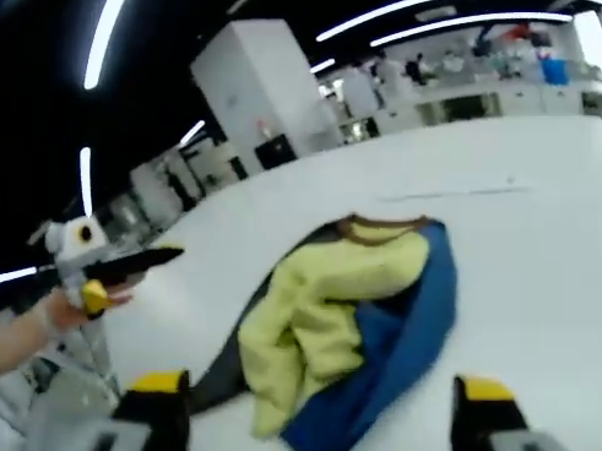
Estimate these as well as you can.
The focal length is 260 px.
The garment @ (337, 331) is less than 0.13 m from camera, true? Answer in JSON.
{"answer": false}
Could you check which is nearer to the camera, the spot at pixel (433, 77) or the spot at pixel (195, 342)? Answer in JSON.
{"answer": "spot at pixel (195, 342)"}
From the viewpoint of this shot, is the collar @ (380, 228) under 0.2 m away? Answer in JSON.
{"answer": false}
